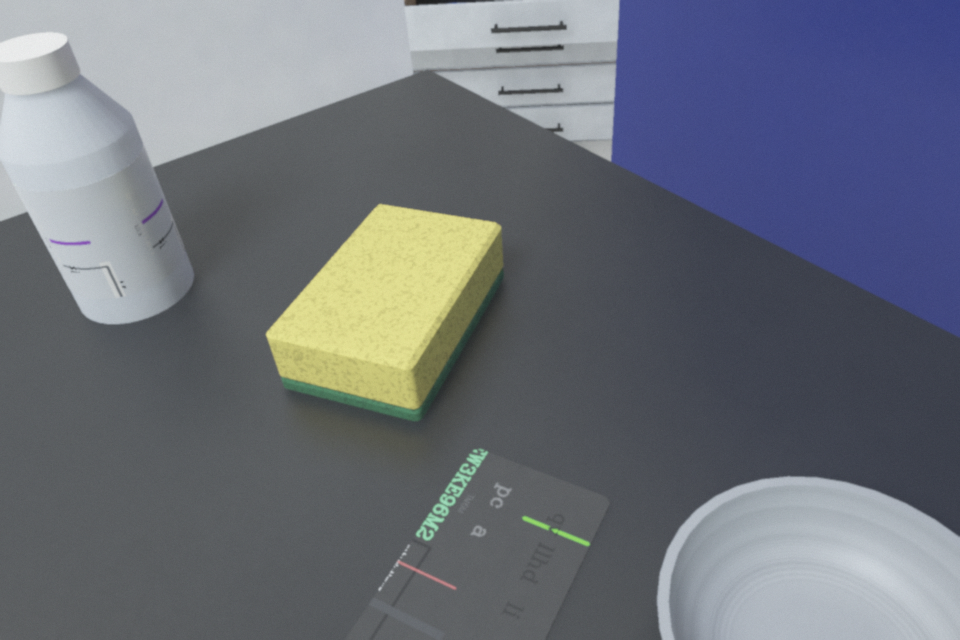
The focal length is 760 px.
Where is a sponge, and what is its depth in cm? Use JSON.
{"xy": [390, 311], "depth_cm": 29.8}
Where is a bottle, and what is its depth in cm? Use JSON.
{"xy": [88, 184], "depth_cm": 30.9}
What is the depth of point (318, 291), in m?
0.31
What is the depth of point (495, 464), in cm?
27.5
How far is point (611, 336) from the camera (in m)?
0.32
